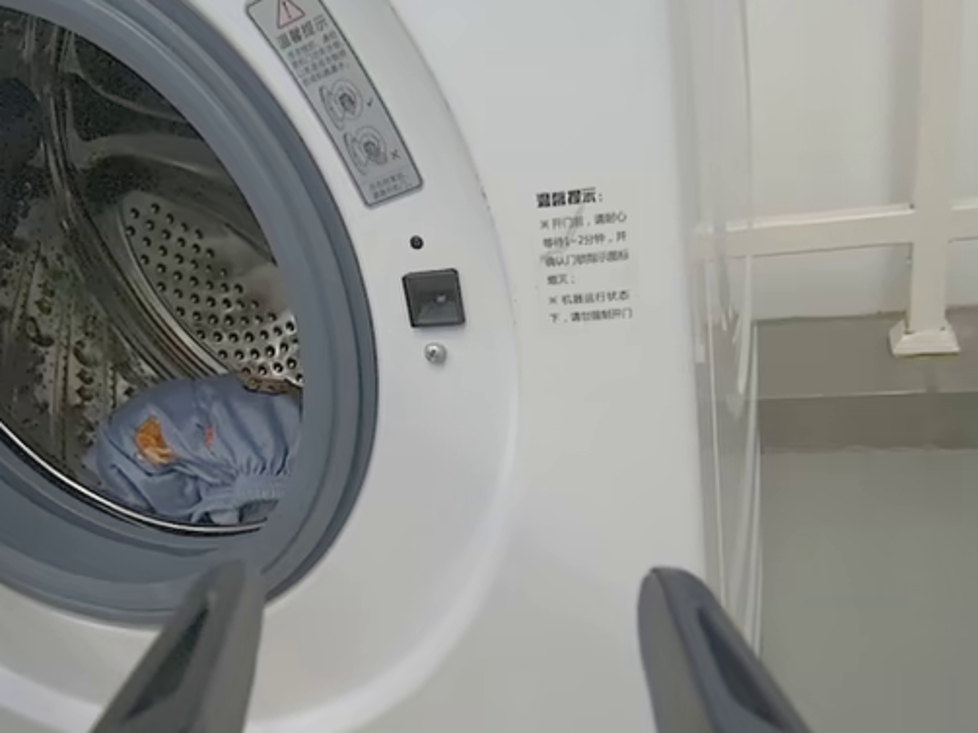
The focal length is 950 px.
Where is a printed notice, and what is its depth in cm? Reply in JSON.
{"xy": [582, 226], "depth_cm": 30.8}
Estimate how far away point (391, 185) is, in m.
0.338
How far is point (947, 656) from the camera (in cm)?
75.7
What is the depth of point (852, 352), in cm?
107.2
